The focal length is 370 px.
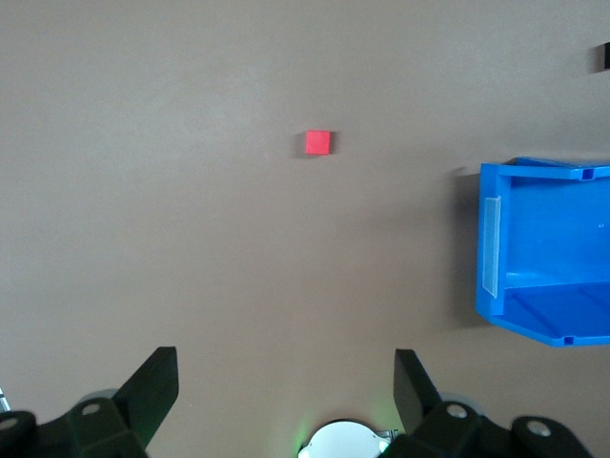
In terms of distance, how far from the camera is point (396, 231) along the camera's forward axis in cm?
58.8

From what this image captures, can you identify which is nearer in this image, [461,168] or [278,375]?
[461,168]

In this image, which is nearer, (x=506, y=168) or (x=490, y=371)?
(x=506, y=168)

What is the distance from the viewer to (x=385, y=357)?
0.649 m

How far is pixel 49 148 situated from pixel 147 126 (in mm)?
167

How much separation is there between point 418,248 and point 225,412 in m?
0.471

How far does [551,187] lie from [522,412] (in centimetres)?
40.9

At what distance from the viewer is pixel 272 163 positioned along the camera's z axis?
0.569 meters

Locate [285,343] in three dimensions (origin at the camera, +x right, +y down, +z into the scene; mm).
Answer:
(-39, 194, 650)

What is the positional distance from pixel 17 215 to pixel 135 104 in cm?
28.3

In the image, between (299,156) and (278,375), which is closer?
(299,156)

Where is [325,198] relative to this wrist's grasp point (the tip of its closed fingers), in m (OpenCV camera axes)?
(0.038, -0.115, 0.416)

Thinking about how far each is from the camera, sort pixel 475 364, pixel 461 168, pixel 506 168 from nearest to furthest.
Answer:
1. pixel 506 168
2. pixel 461 168
3. pixel 475 364

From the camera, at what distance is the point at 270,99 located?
544 mm

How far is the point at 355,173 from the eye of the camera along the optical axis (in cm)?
56.7

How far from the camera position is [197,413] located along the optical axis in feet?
2.294

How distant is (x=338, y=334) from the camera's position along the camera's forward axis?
0.641m

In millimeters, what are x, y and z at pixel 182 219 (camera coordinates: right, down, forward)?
(-204, -21, 600)

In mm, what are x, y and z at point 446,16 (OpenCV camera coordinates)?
(192, -299, 506)

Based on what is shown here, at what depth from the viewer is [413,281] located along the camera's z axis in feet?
1.999

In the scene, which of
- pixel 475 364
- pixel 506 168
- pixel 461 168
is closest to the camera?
pixel 506 168

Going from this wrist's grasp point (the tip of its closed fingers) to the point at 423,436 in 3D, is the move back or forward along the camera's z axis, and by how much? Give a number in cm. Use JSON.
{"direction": "back", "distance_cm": 7.2}

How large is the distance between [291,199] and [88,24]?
0.388m

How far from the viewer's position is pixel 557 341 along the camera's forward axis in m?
0.480

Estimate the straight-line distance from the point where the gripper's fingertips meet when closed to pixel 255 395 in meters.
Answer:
0.577

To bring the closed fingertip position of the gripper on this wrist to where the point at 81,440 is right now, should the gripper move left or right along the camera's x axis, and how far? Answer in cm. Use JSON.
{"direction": "left", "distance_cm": 4.7}

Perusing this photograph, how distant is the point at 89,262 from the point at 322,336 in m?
0.421
